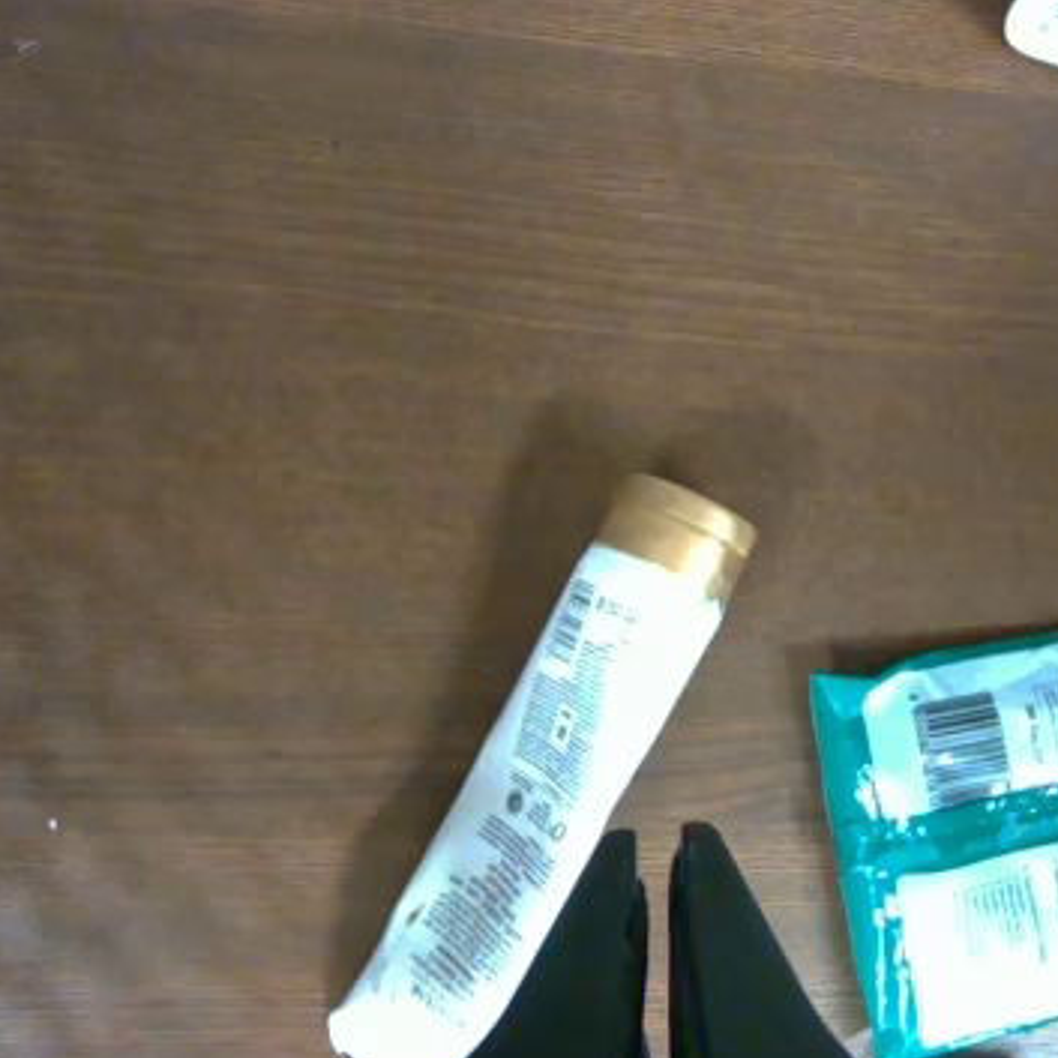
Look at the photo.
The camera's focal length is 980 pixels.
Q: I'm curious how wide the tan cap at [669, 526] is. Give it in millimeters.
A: 24 millimeters
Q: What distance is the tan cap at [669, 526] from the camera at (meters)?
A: 0.296 meters
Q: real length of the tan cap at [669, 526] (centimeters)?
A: 4.4 centimeters
